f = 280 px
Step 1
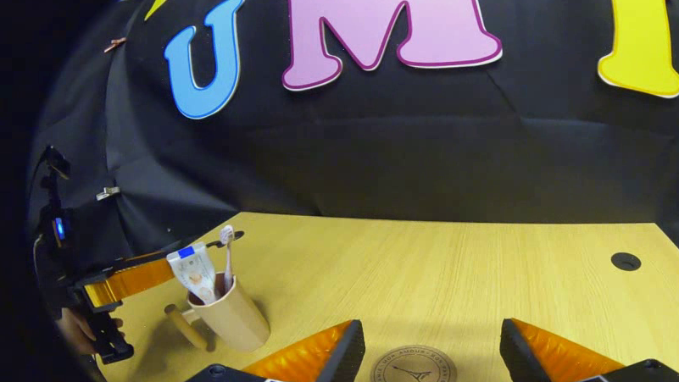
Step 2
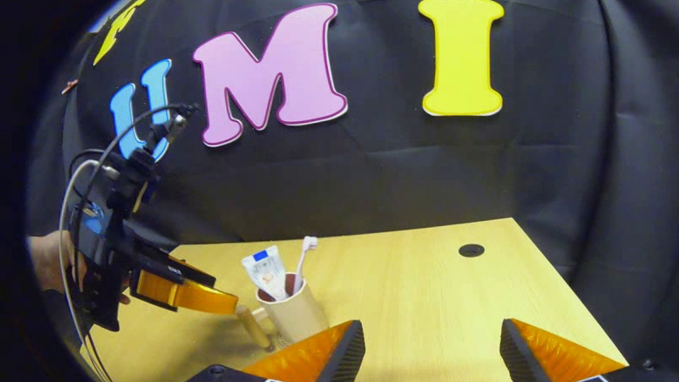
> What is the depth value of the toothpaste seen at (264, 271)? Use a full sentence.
Relative to the camera, the toothpaste seen at (264, 271) sits at a depth of 32.5 centimeters.
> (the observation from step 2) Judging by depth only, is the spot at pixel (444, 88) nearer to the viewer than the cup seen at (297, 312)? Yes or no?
No.
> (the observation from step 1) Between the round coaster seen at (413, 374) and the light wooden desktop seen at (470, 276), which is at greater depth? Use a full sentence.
Between the round coaster seen at (413, 374) and the light wooden desktop seen at (470, 276), the more distant from the lens is the light wooden desktop.
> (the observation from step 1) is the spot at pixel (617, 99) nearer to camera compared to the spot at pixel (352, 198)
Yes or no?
Yes.
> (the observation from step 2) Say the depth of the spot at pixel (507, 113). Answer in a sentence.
The distance from the camera to the spot at pixel (507, 113) comes out to 45.5 centimeters.
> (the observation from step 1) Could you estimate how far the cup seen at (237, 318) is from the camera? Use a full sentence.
The z-distance from the camera to the cup seen at (237, 318) is 28.4 centimeters.
